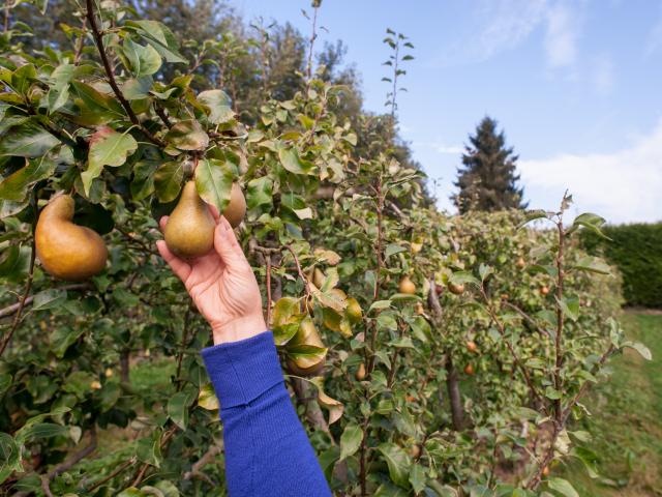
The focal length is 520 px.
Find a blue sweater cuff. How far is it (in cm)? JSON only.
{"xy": [243, 369], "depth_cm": 59.5}
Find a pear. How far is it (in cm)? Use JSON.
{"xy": [67, 242], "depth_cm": 62.6}
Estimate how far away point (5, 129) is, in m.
0.537
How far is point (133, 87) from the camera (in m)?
0.537
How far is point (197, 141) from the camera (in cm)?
55.2
